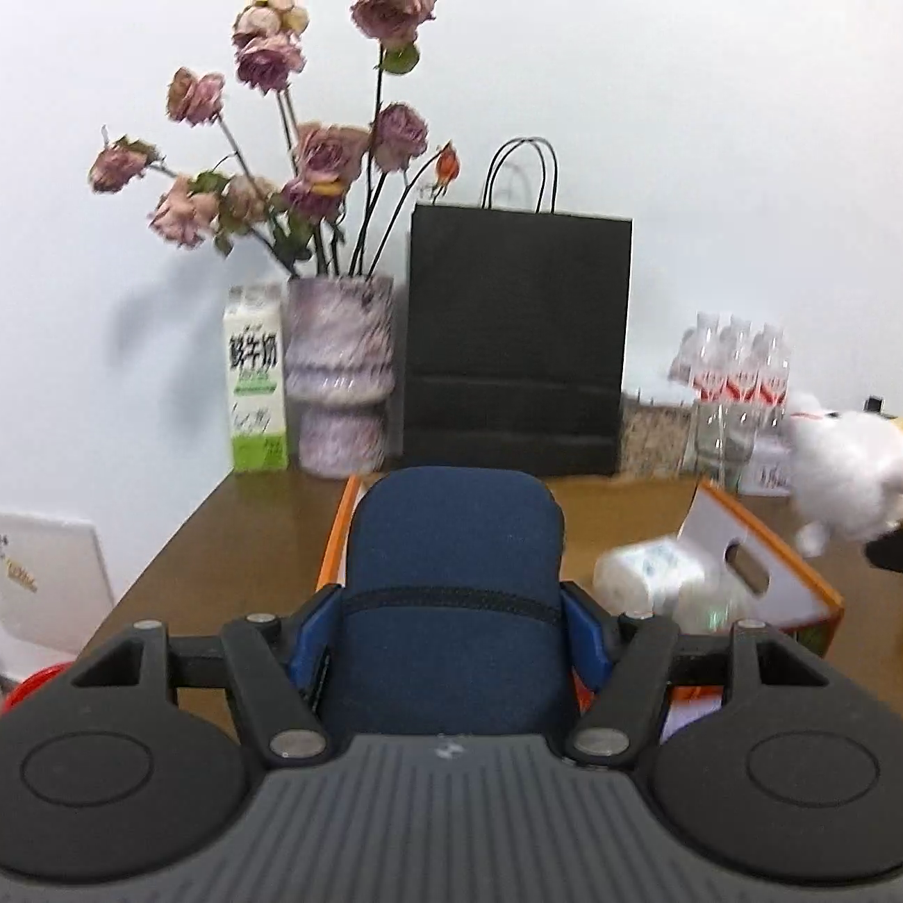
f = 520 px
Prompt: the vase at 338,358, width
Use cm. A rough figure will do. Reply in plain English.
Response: Side to side, the width of the vase at 338,358 is about 13 centimetres.

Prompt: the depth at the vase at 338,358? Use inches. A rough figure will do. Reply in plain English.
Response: The distance between the lens and the vase at 338,358 is 22 inches.

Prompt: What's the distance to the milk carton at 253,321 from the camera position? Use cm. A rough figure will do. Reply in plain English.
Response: From the lens, the milk carton at 253,321 is about 58 centimetres away.

